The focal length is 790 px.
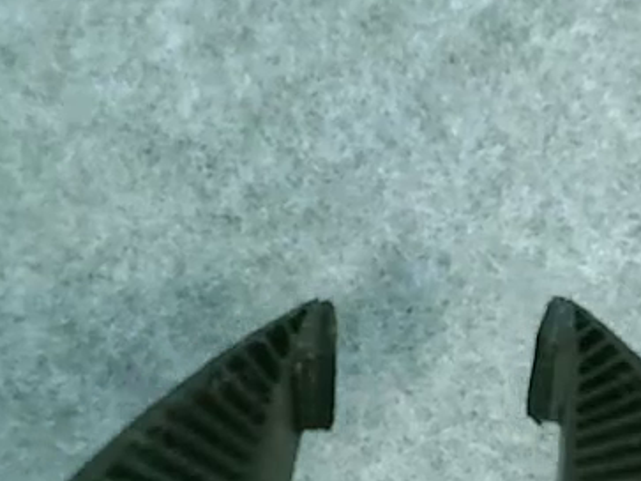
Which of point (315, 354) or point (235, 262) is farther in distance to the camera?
point (235, 262)

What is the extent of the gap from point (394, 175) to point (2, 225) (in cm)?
6.8

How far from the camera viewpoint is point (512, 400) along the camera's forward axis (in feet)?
0.496

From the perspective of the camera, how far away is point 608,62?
13.7 cm

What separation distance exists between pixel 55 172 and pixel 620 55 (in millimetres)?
101

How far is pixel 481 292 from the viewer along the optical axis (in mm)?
146

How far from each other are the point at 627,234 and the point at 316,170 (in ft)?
0.192

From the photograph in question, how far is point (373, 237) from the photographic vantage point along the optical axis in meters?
0.144

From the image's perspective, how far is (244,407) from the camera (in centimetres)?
10.7

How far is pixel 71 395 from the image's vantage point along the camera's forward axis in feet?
0.493

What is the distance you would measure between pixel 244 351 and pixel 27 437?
60mm

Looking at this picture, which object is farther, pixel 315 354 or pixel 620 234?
pixel 620 234

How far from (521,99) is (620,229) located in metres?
0.031

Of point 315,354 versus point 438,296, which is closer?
point 315,354

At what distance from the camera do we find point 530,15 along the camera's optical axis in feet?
0.442

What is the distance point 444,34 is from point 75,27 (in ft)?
0.205

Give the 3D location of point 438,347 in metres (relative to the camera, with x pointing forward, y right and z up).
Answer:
(0.149, 0.022, -0.020)

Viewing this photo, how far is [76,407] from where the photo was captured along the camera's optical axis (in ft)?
0.494

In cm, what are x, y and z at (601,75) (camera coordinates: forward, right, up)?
(13.7, 5.0, 2.9)

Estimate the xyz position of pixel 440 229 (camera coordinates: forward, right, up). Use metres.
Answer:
(0.143, 0.022, 0.002)

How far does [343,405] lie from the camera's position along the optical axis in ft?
0.495
